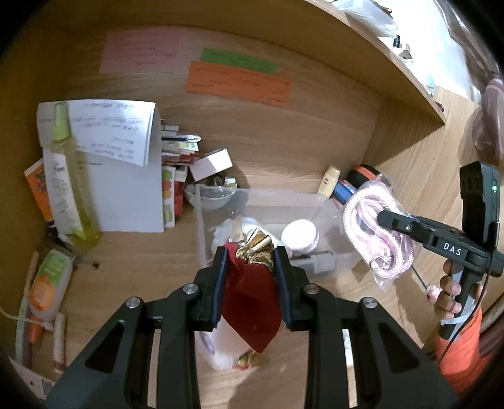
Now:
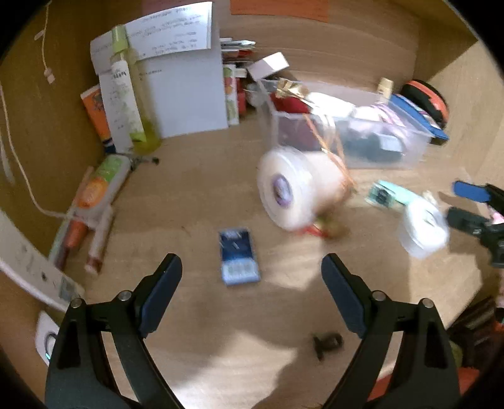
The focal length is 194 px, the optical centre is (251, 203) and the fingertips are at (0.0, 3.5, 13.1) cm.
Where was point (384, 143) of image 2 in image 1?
[315, 267]
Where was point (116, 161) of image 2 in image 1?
[60, 262]
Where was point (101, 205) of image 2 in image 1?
[52, 309]
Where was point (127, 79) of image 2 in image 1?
[66, 176]
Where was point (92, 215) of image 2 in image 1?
[47, 318]
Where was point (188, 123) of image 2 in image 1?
[126, 222]
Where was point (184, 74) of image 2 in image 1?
[122, 174]
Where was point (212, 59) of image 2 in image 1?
[150, 166]
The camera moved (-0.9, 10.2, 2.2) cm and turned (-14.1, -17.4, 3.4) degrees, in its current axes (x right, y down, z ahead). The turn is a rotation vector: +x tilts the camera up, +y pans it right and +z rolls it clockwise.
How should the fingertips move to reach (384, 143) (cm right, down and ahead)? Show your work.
Match in image 1: (315, 267)
Lens distortion: too large to triangulate
Depth by eye ≈ 19.9 cm
Right of the camera ≈ 17.1 cm
Down from the camera ≈ -7.8 cm
Offset = (right, down, depth) - fingertips = (17.1, -7.8, 19.9) - (0.0, 3.5, 13.1) = (17.1, -11.3, 6.8) cm
Between the fingers? no
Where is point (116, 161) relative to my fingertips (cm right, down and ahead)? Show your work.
Match in image 1: (60, 262)
Lens distortion: too large to triangulate
Depth by eye ≈ 21.6 cm
Right of the camera ≈ -18.7 cm
Down from the camera ≈ -5.8 cm
Offset = (right, down, depth) - fingertips = (-18.7, -5.8, 21.6) - (0.0, 3.5, 13.1) = (-18.7, -9.3, 8.5) cm
Between the fingers? no
